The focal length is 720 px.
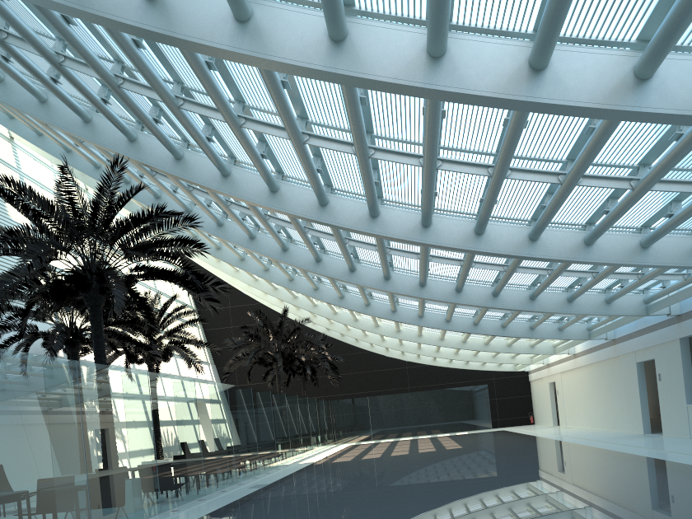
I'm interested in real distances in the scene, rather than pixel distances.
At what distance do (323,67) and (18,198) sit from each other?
7953 millimetres

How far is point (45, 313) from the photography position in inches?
749

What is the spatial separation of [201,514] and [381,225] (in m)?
6.12

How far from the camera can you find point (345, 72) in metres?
7.37

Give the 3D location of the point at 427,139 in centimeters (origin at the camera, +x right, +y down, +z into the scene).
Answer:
(101, -143, 933)

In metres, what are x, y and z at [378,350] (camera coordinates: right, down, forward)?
(1.97, 5.43, 43.21)

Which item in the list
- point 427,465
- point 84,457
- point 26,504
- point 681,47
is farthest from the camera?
point 427,465

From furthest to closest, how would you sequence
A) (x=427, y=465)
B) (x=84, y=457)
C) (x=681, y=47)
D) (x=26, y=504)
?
1. (x=427, y=465)
2. (x=84, y=457)
3. (x=26, y=504)
4. (x=681, y=47)

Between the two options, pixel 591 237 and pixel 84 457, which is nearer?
pixel 84 457

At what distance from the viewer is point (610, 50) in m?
7.16

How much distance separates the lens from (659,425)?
26310 millimetres

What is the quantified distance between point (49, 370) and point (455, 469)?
988 cm

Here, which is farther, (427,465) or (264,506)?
(427,465)

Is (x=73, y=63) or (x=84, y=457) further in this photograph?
(x=73, y=63)

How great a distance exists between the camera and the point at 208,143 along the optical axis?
1245 centimetres

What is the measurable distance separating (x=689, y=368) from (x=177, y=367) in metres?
25.6

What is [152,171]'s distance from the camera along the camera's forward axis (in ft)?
57.1

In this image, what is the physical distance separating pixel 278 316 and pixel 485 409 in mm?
13872

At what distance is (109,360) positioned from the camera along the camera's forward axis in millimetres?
23795

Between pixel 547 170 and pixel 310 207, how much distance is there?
4.78m

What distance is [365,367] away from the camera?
4360cm

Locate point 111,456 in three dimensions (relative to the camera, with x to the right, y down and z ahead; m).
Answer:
(-3.73, 3.09, 11.05)

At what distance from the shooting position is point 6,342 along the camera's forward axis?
19864mm
